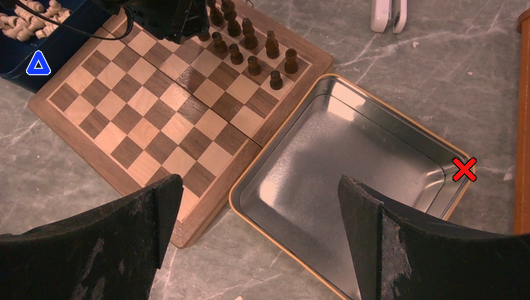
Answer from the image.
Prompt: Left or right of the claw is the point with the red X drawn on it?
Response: Right

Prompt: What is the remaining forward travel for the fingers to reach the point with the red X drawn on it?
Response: 7.7cm

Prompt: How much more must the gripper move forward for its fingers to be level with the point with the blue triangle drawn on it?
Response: 21.8cm

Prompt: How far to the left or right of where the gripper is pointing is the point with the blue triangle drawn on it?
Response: Left 28.7cm

